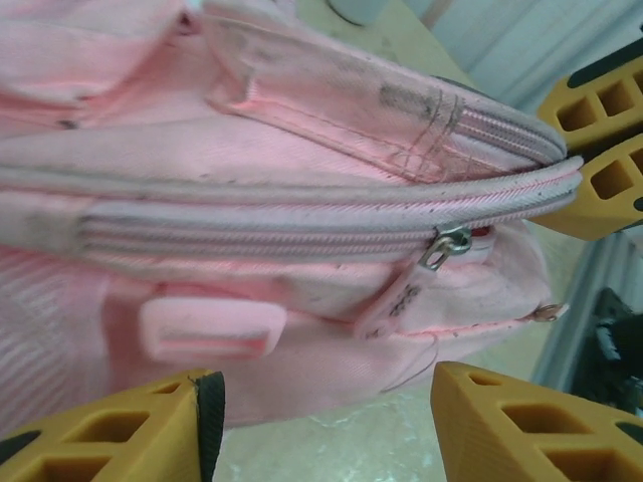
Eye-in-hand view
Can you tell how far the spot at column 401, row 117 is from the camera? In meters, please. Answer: About 0.107 meters.
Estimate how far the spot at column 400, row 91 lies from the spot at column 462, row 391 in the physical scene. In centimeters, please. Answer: I'd say 7.4 centimeters.
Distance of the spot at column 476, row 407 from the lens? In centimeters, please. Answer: It's roughly 6.8 centimeters from the lens.
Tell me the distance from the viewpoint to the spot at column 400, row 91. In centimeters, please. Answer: Maybe 10.3 centimeters.
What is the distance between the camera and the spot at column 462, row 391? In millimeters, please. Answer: The camera is 74 millimeters from the spot at column 462, row 391.
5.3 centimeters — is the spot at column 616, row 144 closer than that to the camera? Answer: No.
